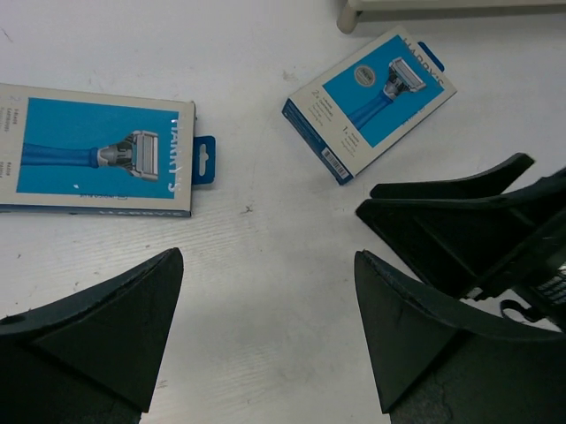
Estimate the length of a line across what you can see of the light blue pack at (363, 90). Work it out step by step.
Real span: about 10.9 cm
Endpoints: (341, 63), (401, 137)
Span in pixels = sqrt((401 - 341)^2 + (137 - 63)^2) = 95 px
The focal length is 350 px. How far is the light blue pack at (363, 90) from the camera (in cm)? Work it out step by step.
Distance from the camera = focal length * real span / span in pixels = 350 * 10.9 / 95 = 40.2 cm
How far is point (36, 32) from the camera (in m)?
0.36
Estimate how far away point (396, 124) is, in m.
0.39
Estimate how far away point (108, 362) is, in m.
0.09
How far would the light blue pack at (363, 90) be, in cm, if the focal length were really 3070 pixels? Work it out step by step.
Distance from the camera = focal length * real span / span in pixels = 3070 * 10.9 / 95 = 352.2 cm
